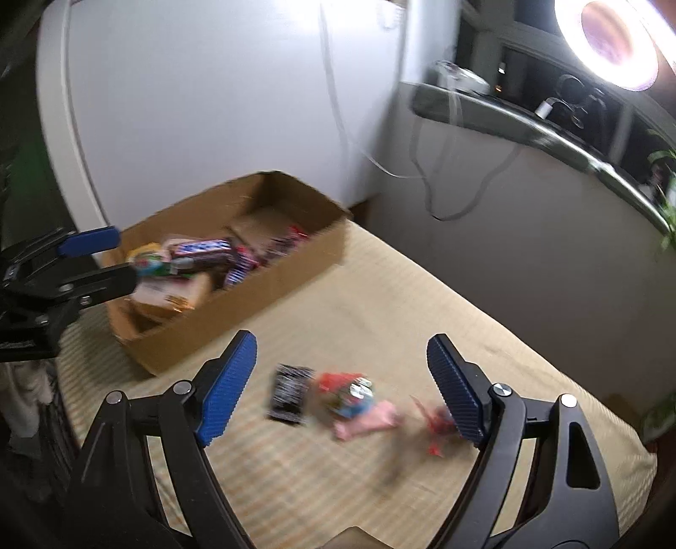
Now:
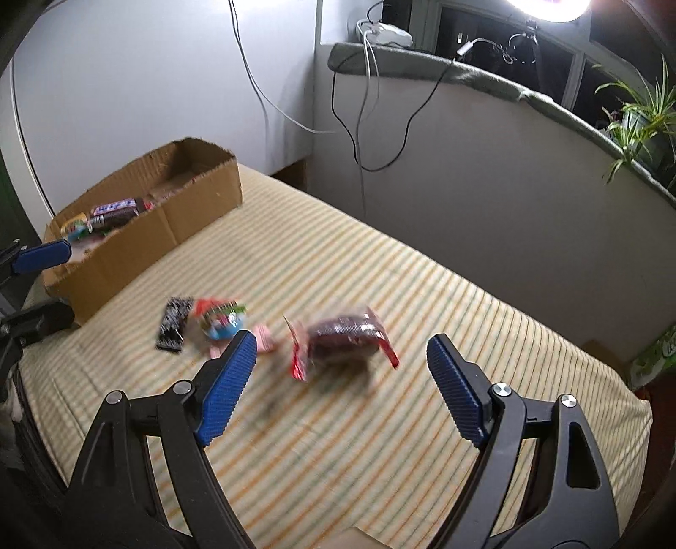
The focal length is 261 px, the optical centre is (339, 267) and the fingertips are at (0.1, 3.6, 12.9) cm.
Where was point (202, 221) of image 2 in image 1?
[305, 277]
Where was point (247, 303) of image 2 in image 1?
[369, 378]
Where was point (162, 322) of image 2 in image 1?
[274, 391]
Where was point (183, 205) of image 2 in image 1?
[295, 265]
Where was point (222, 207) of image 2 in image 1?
[326, 264]
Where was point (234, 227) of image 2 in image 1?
[340, 288]
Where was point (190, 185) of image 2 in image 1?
[306, 245]
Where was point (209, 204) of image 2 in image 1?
[317, 262]
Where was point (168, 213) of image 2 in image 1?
[281, 274]
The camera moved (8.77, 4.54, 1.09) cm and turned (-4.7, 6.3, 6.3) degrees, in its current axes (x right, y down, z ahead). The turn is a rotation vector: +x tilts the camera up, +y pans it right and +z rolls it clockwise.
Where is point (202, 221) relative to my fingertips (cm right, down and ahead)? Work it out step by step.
Same point in image 1: (305, 277)
Lens distortion: too large to triangulate
Depth by eye ≈ 25.5 cm
Right of the camera ≈ -15.1 cm
Down from the camera ≈ -5.1 cm
From the fingertips = (right, down, depth) − fingertips = (-15.1, -5.1, 25.5) − (0.1, 3.6, 12.9) = (-15.2, -8.7, 12.6) cm
Would the fingertips close on that exact spot? no
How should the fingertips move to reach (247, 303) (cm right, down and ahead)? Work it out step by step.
Same point in image 1: (369, 378)
Lens distortion: too large to triangulate
Depth by eye ≈ 20.7 cm
Right of the camera ≈ -7.7 cm
Down from the camera ≈ 3.1 cm
From the fingertips = (right, down, depth) − fingertips = (-7.7, 3.1, 20.7) − (0.1, 3.6, 12.9) = (-7.8, -0.5, 7.8) cm
Would the fingertips close on that exact spot? no
